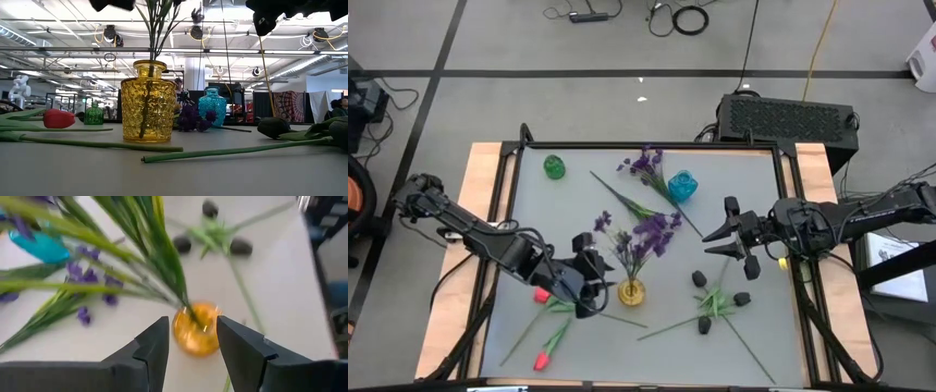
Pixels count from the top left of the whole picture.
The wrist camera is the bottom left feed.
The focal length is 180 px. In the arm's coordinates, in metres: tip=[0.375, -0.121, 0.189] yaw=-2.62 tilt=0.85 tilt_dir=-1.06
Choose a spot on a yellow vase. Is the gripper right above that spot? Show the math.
Yellow vase: at (197, 329)
Going straight down, the gripper lands at: (180, 366)
Offset right in the image ≈ 0.017 m
Offset up in the image ≈ 0.031 m
Image right, in the arm's axes = (cos(yaw), sin(yaw)) = (cos(-2.62), sin(-2.62)) = (-0.867, -0.498)
Image up, in the arm's axes = (-sin(yaw), cos(yaw)) = (0.498, -0.867)
Move = offset right * image right + offset up * image up = 0.017 * (-0.867, -0.498) + 0.031 * (0.498, -0.867) = (0.001, -0.035) m
Target = tip + move = (0.375, -0.121) + (0.001, -0.035) = (0.376, -0.156) m
Distance to move = sqrt(0.001^2 + (-0.035)^2) = 0.035 m
Lined up (within 0.02 m)? 0.035 >= 0.02, so no
